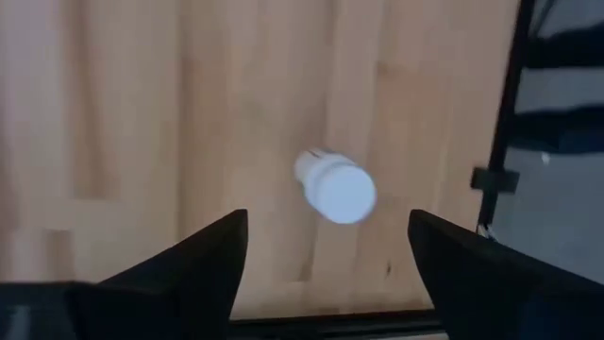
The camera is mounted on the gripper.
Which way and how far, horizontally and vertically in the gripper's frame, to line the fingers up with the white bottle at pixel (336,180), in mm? Shift 12 mm right and 25 mm down.
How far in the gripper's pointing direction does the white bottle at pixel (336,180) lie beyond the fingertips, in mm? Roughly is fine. I'd say 107 mm.
